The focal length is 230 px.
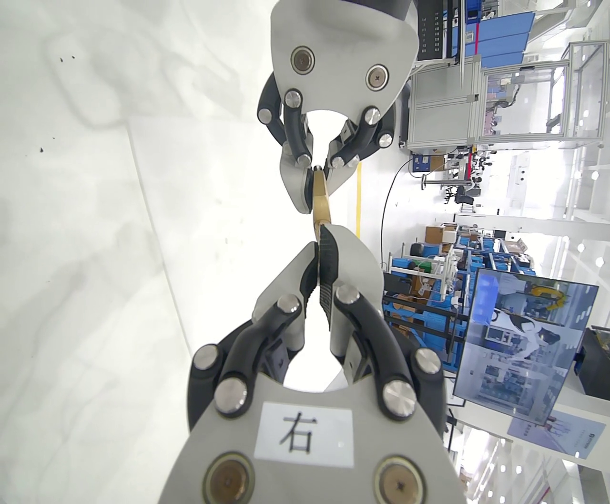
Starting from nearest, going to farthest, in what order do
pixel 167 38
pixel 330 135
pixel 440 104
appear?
pixel 167 38 → pixel 330 135 → pixel 440 104

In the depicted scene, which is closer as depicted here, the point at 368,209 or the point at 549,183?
the point at 368,209

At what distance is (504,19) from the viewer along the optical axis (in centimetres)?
408.3

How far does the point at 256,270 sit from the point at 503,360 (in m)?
2.55

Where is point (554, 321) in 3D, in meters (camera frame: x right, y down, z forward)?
(1.920, 0.626, 1.626)

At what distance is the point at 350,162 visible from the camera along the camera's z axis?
184mm

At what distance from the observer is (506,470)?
4457 mm

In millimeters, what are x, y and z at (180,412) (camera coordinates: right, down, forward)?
(-169, 224, 276)

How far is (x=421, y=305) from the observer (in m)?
2.35

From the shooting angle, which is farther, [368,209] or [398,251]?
[398,251]

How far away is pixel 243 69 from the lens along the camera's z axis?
27.9 centimetres

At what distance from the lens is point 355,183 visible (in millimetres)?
2110

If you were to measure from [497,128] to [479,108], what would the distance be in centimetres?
34.5

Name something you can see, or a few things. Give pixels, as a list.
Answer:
- lock (321,203)
- white label (303,434)

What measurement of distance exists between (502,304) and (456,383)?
930mm

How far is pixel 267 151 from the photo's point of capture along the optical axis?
0.33 meters

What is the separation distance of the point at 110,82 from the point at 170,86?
55 mm

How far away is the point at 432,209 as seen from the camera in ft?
16.77
